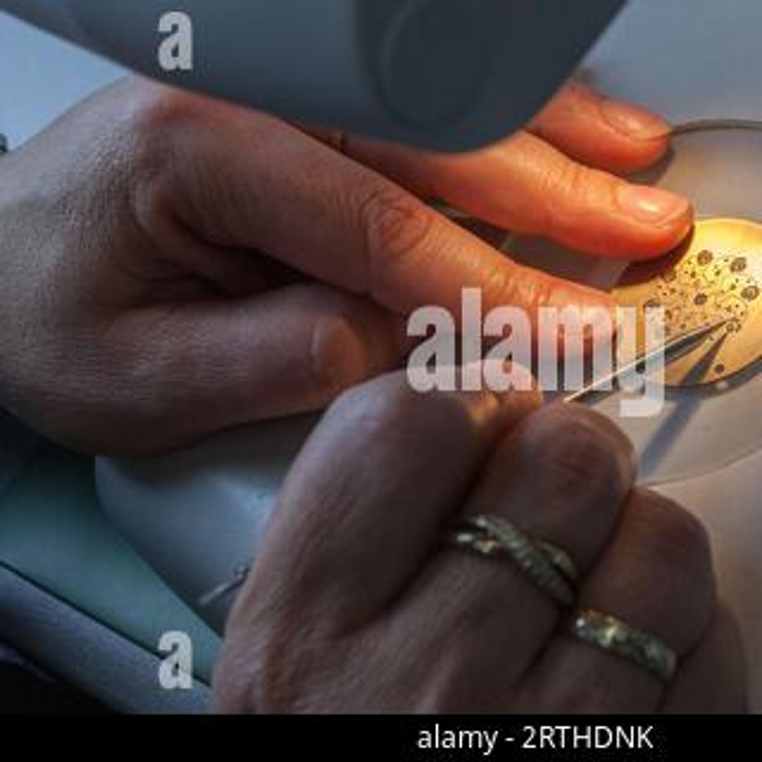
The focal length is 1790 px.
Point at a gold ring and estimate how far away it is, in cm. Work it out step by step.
Pixel: (520, 553)
Edges: (463, 522), (575, 582)
Apparent size = sqrt((575 - 463)^2 + (582 - 522)^2) = 127 px
Real size ≈ 2.0 cm
Depth = focal length * real size / apparent size = 1790 * 2.0 / 127 = 28.2 cm
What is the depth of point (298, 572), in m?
0.285
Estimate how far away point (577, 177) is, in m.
0.343
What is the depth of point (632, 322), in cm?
33.5
